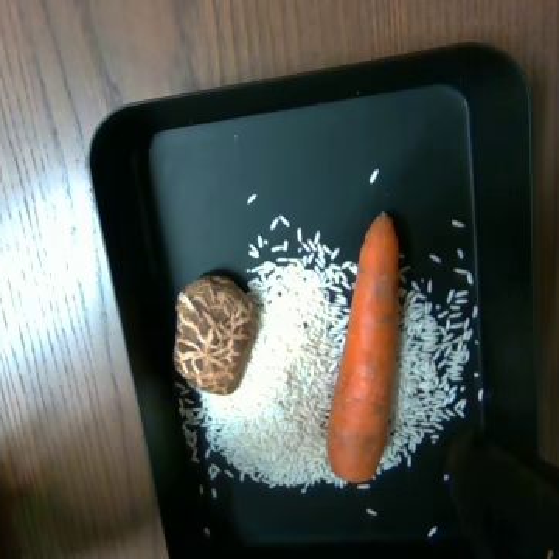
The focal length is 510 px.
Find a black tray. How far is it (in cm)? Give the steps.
Position in the image: (418, 117)
Endpoints: (130, 357), (530, 285)
Apparent span = √((530 - 130)² + (357 - 285)²) = 406 px
Actual span ≈ 18.9 cm
Depth = focal length × actual span / apparent span = 510 × 18.9 / 406 = 23.7 cm
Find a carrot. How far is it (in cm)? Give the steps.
Position in the image: (362, 395)
Endpoints: (349, 480), (392, 222)
Apparent span = √((392 - 349)² + (480 - 222)²) = 262 px
Actual span ≈ 13.3 cm
Depth = focal length × actual span / apparent span = 510 × 13.3 / 262 = 25.9 cm
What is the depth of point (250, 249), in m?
0.27
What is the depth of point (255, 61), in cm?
24.6
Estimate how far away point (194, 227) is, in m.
0.27
